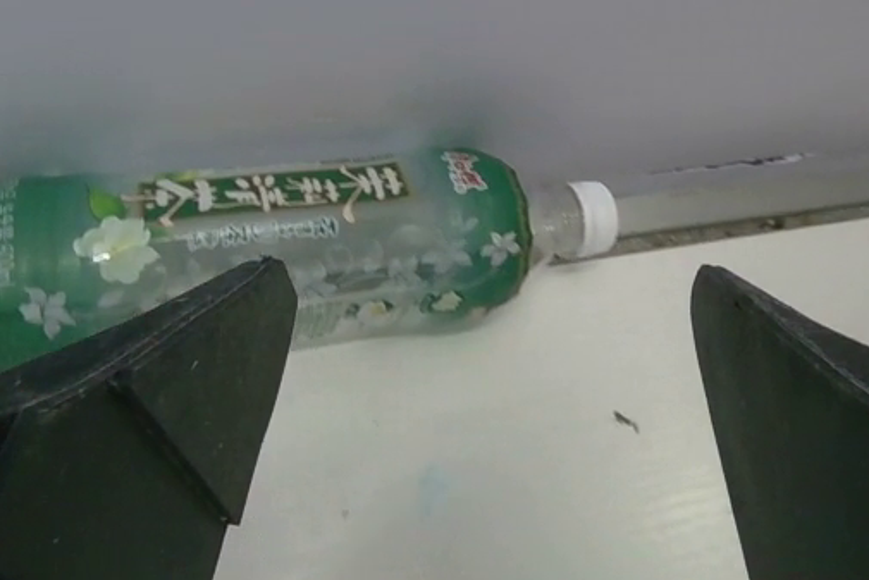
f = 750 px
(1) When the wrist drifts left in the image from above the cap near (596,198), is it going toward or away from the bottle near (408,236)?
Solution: toward
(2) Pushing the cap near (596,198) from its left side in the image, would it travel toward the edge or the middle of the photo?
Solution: the edge
